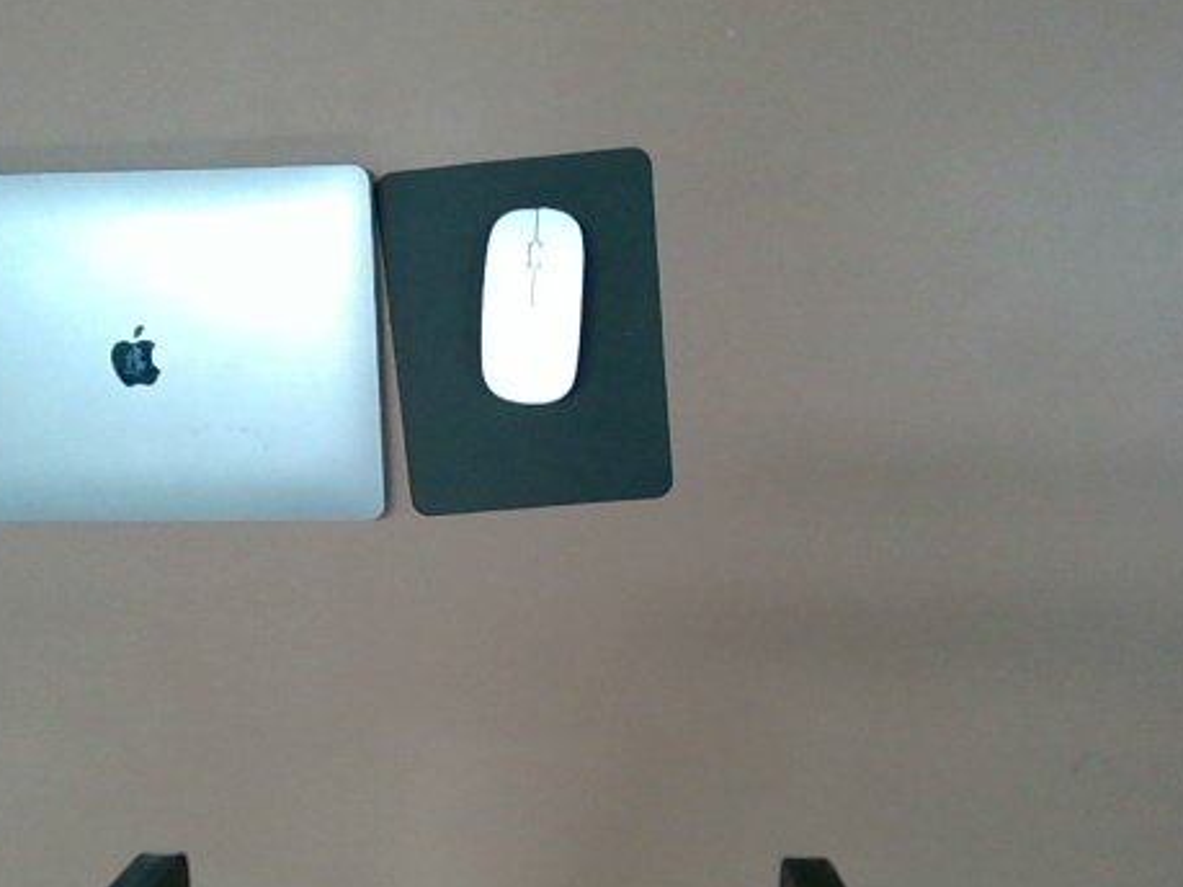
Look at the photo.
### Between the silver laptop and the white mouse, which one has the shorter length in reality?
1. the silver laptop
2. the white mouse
2

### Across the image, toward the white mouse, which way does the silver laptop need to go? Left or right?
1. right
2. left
1

